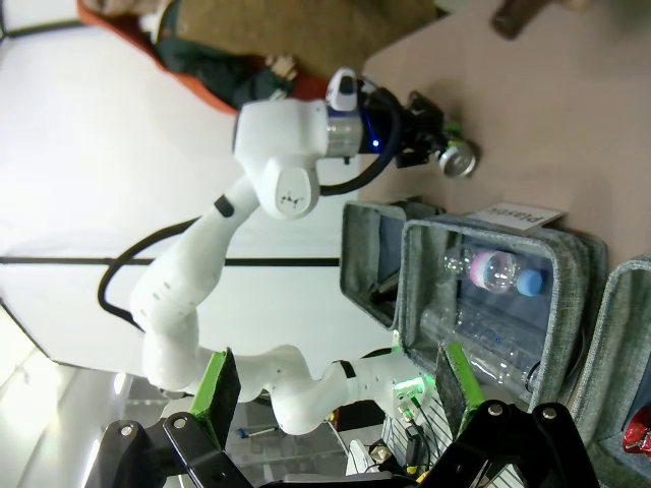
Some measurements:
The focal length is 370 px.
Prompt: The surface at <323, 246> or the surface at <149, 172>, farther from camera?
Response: The surface at <323, 246> is deeper.

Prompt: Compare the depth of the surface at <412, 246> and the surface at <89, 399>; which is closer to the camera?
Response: The surface at <412, 246>, by the look of it.

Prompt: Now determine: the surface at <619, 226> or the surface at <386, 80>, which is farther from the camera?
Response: It would be the surface at <386, 80>.

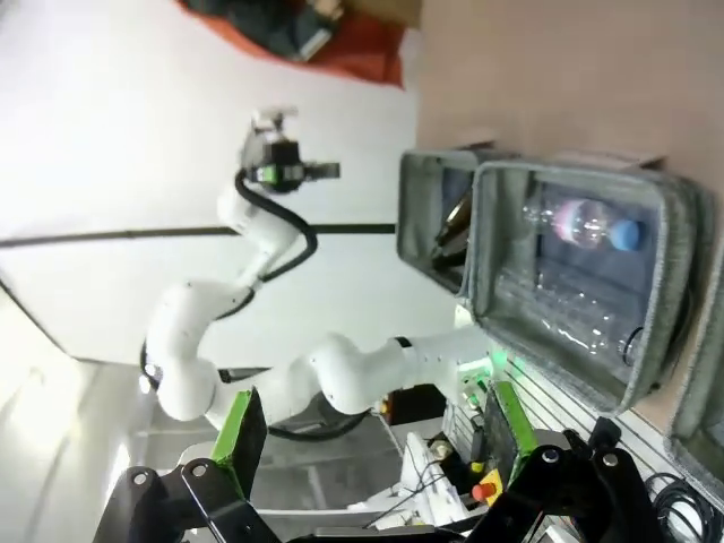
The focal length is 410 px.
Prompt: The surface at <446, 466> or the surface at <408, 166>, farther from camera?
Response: The surface at <446, 466> is deeper.

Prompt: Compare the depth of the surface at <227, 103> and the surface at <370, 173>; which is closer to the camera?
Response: The surface at <227, 103>, by the look of it.

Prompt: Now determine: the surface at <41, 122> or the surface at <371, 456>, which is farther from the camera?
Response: It would be the surface at <371, 456>.

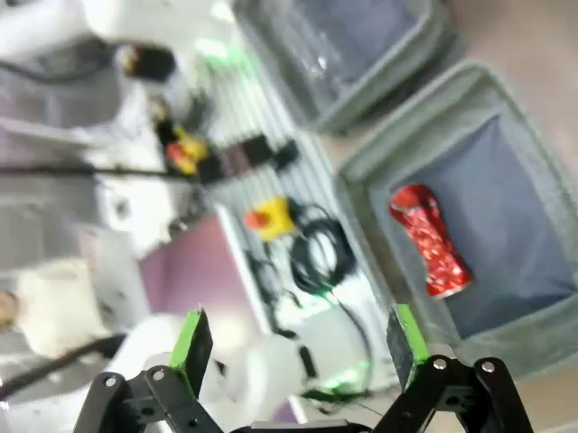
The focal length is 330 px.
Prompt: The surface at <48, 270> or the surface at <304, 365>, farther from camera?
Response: The surface at <48, 270> is deeper.

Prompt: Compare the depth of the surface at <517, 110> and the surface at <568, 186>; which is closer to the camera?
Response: The surface at <568, 186>, by the look of it.

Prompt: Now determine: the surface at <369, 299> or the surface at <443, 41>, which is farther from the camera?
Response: It would be the surface at <369, 299>.

